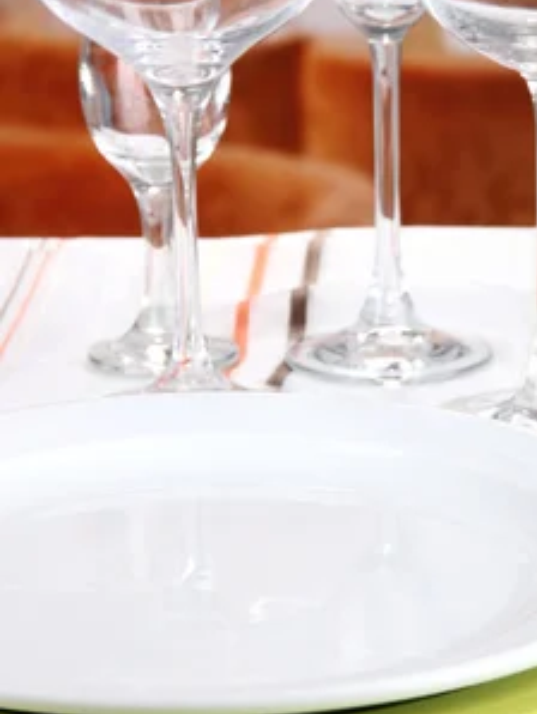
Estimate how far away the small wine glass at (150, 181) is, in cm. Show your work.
Edge pixels: (113, 54), (120, 378)
Real size ≈ 10.6 cm
Size in the image = √((120 - 113)² + (378 - 54)²) = 324 px
Focal length ≈ 3940 px
Distance from the camera = focal length · real size / size in the image = 3940 · 10.6 / 324 = 128.9 cm
